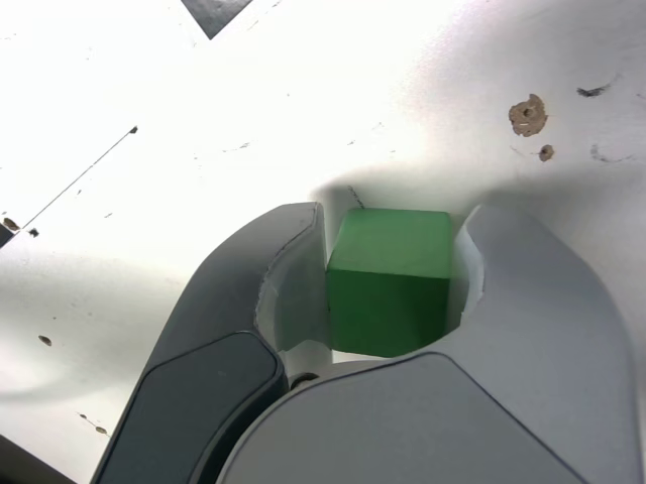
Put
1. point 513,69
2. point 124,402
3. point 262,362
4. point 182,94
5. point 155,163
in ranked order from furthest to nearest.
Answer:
1. point 124,402
2. point 155,163
3. point 182,94
4. point 513,69
5. point 262,362

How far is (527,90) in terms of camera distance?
120mm

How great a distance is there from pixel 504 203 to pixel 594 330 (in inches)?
3.33

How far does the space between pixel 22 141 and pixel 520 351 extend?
8.37 inches

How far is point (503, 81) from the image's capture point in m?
0.120

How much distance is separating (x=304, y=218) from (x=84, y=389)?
0.294 meters

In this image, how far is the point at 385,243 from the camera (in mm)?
129

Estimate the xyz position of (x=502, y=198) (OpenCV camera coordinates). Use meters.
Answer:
(0.065, -0.016, 0.141)

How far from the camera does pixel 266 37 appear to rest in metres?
0.129

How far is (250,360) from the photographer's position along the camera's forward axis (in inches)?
2.74

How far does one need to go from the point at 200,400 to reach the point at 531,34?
0.414 ft

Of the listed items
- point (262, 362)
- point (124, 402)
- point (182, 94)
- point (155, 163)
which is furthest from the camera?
point (124, 402)

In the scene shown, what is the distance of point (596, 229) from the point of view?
13.9 centimetres

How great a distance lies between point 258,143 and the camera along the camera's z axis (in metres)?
0.151

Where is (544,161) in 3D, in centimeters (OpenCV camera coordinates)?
(7.5, -2.7, 13.0)

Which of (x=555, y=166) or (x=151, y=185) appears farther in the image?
(x=151, y=185)

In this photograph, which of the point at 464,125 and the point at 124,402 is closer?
the point at 464,125

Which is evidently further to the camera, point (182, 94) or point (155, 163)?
point (155, 163)

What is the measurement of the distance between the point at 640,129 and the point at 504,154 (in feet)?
0.125

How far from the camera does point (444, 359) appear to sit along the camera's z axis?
0.062m

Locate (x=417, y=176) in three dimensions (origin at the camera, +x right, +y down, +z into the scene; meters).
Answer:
(0.036, -0.024, 0.144)

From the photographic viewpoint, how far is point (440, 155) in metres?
0.137

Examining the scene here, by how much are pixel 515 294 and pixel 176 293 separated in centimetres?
18.2
